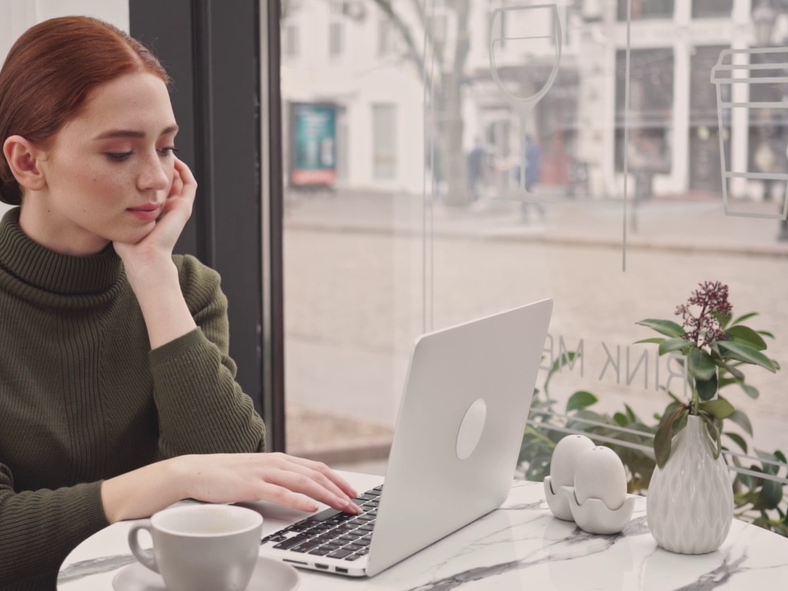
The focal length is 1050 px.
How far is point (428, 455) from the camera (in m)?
1.08
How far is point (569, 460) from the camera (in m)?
1.19
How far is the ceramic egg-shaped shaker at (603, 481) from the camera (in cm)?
115.1
